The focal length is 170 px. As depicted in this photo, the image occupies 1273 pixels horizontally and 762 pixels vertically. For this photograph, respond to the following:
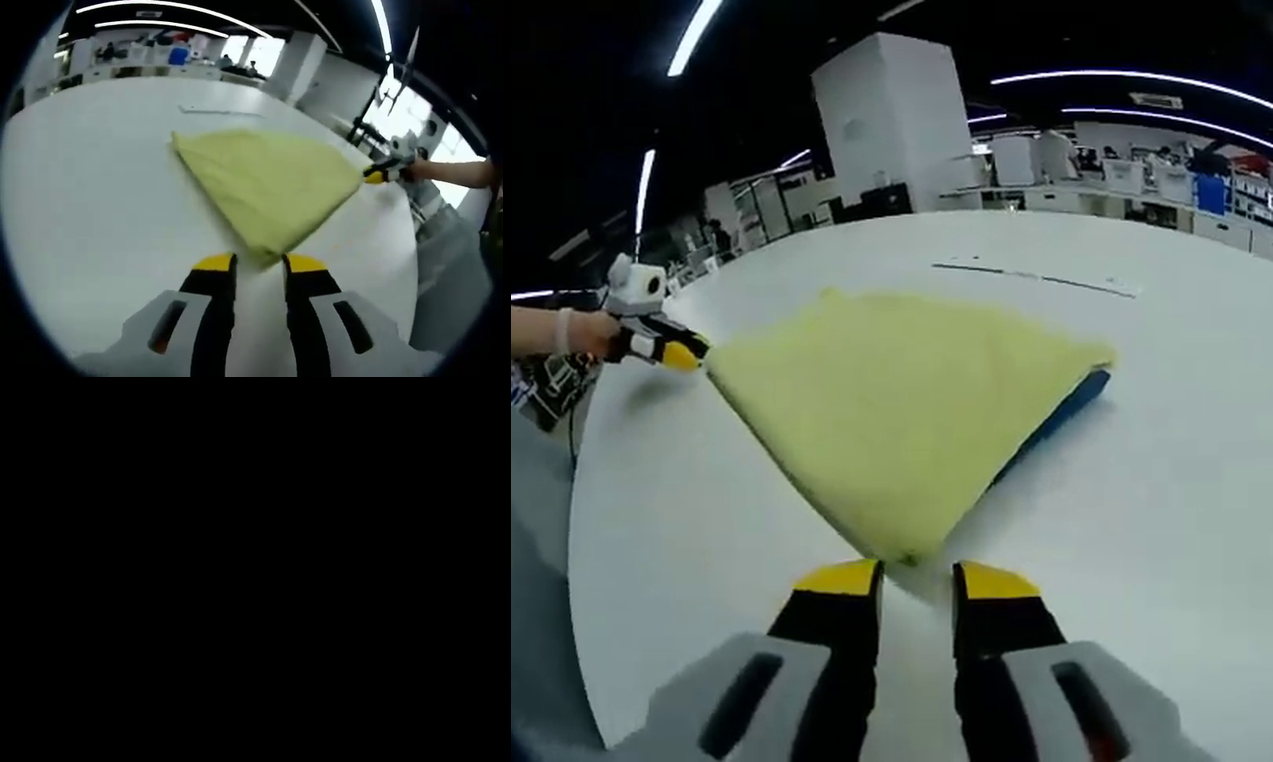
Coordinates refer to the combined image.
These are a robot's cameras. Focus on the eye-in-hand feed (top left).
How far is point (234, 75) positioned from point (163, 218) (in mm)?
2732

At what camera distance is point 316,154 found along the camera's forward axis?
357 mm

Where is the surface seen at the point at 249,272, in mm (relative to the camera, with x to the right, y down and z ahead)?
(-7, 69, 117)

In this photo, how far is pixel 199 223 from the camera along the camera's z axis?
13.6cm

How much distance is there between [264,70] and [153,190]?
19.345 ft

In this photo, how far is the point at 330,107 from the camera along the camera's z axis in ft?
13.464

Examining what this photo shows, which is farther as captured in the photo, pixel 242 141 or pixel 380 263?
pixel 242 141

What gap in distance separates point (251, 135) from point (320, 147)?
20.5 centimetres

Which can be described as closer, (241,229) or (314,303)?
(314,303)

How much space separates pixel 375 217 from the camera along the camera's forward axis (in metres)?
0.260

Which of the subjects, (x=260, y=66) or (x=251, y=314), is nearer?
(x=251, y=314)

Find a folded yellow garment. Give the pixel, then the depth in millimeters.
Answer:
[263,184], 206 millimeters

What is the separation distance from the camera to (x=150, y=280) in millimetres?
82

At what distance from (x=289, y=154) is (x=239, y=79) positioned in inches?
101.93

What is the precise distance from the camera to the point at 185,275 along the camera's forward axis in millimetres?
97

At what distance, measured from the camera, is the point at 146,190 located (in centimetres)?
13.7

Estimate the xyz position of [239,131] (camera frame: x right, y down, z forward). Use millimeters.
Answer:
(-36, -101, 307)

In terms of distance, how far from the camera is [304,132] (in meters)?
0.513
